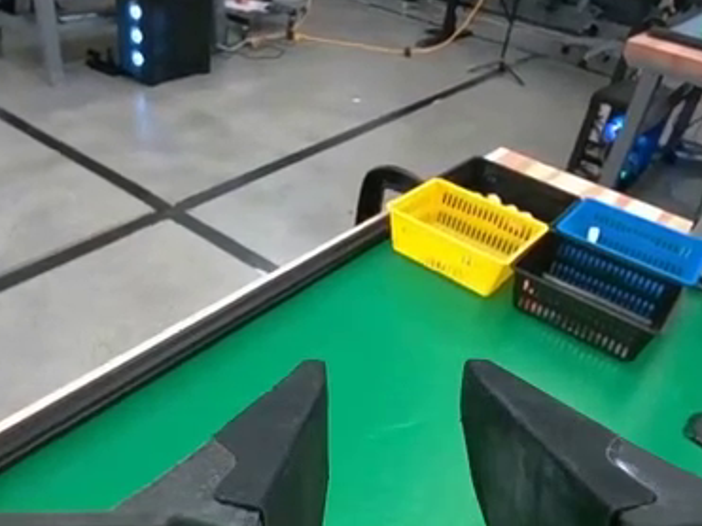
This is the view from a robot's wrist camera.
Prompt: what is distance of the spot at (67, 201) to the camera
Round it.
Response: 2.7 m.

Prompt: what is distance of the spot at (525, 203) to the camera
Round it.
Response: 0.9 m.

Prompt: what is distance of the spot at (390, 12) to the camera
Round it.
Response: 6.4 m.

Prompt: what is distance of the spot at (144, 222) to the camera
Round it.
Response: 2.6 m.

Prompt: what is distance of the spot at (142, 265) to the camera
Round it.
Response: 2.3 m.

